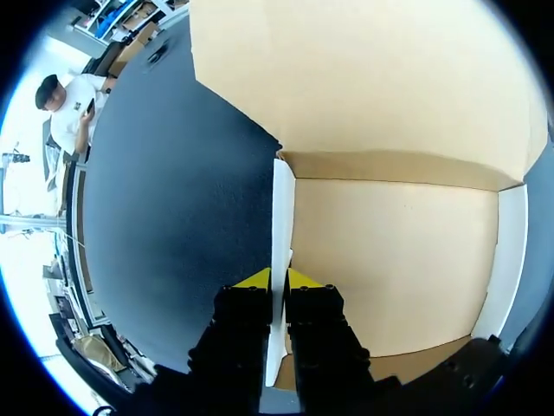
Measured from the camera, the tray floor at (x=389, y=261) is 9.8 centimetres away.
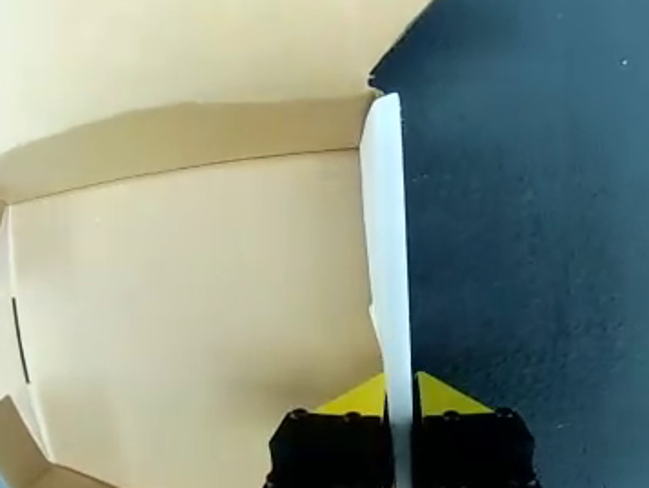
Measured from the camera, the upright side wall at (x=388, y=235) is 7.4 centimetres away.
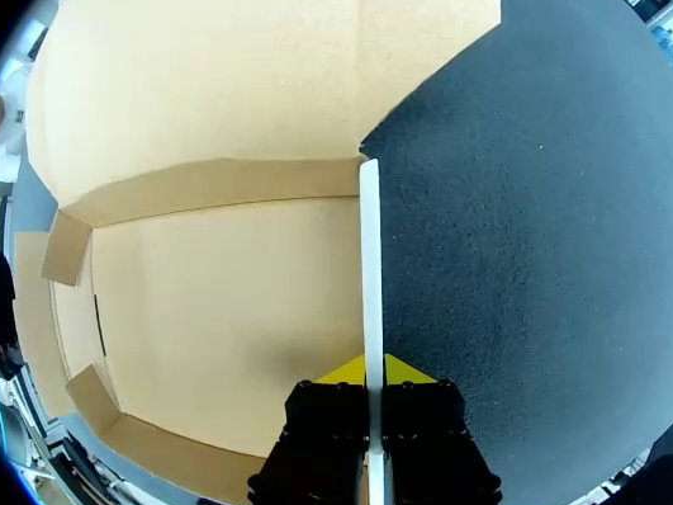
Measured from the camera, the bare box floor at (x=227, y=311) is 11.5 centimetres away.
